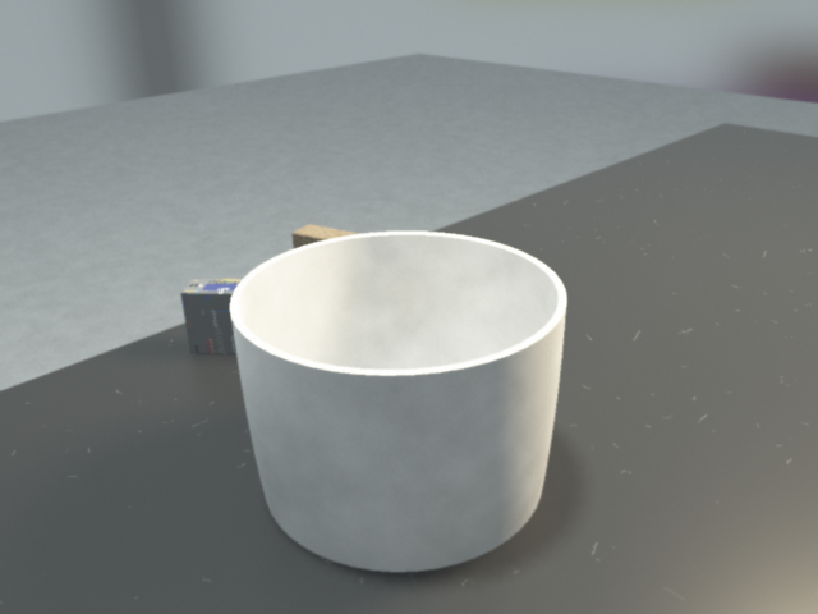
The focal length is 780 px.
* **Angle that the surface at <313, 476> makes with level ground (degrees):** 88 degrees
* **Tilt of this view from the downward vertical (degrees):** 64 degrees
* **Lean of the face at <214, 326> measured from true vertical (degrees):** 0 degrees
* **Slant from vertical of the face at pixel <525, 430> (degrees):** 2 degrees
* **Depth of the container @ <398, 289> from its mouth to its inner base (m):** 0.088 meters
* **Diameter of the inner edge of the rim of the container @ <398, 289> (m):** 0.131 meters
